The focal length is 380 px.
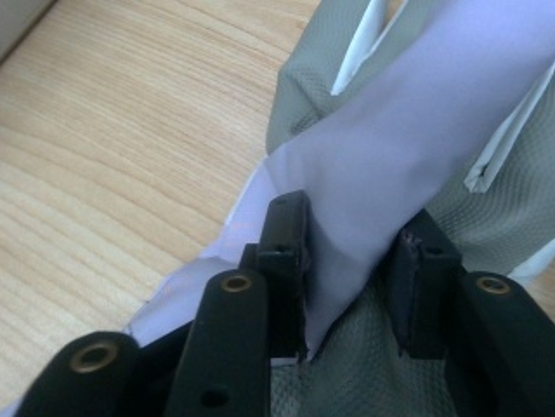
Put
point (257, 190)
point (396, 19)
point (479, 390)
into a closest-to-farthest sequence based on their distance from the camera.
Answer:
1. point (479, 390)
2. point (257, 190)
3. point (396, 19)

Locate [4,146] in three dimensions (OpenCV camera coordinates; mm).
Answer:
(-123, -28, 179)

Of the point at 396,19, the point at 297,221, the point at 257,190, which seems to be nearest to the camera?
the point at 297,221

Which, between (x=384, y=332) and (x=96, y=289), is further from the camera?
(x=96, y=289)

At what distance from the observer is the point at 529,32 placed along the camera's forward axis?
64mm

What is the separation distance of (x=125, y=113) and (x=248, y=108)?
57mm

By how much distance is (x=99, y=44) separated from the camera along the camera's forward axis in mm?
193

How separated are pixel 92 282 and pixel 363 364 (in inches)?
4.21

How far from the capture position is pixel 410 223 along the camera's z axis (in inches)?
3.31

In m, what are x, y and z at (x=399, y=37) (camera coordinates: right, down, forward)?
(0.042, -0.059, 0.126)

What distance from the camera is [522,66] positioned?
6.5 centimetres

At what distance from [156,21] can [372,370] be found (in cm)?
18.7

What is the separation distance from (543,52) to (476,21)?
0.54 inches

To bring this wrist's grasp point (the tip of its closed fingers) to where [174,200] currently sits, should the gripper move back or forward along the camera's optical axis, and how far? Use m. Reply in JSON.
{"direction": "forward", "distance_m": 0.041}

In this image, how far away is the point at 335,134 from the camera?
8.7cm

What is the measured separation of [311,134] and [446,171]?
0.034 meters

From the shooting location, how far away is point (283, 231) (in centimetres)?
8.0

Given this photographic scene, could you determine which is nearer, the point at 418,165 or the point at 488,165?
the point at 418,165

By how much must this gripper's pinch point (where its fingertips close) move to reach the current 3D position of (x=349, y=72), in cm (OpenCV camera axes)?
(0.8, -5.3, 1.6)

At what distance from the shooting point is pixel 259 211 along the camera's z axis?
111 mm

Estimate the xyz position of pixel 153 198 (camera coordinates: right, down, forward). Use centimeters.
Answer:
(-4.9, -0.4, 15.5)

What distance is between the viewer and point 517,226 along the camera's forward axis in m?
0.093

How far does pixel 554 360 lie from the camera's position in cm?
4.9

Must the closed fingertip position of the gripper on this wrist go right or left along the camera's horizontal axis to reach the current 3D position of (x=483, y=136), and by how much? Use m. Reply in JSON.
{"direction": "right", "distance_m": 0.025}

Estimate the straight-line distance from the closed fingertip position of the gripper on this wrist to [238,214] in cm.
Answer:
3.1

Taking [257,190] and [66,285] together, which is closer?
[257,190]

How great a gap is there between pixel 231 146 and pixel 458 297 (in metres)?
0.112
